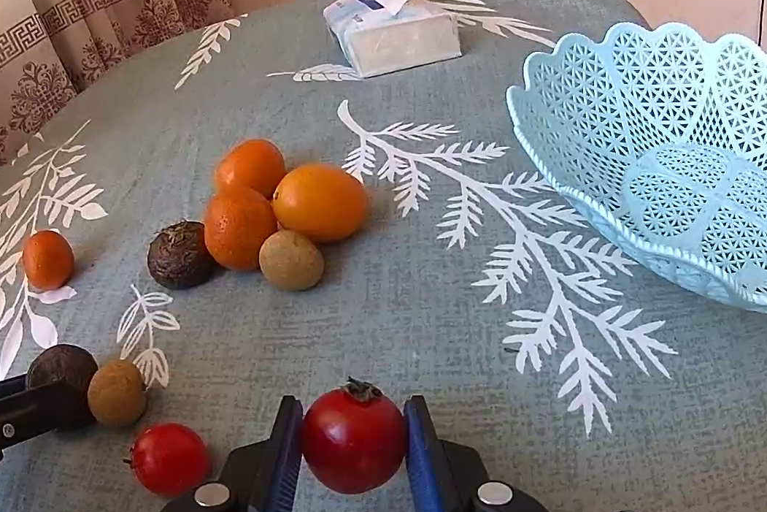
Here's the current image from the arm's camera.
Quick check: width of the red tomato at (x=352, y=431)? Roughly 1.1 in
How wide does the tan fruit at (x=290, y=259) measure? Roughly 1.1 in
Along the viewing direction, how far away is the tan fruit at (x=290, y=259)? Roughly 7.4 in
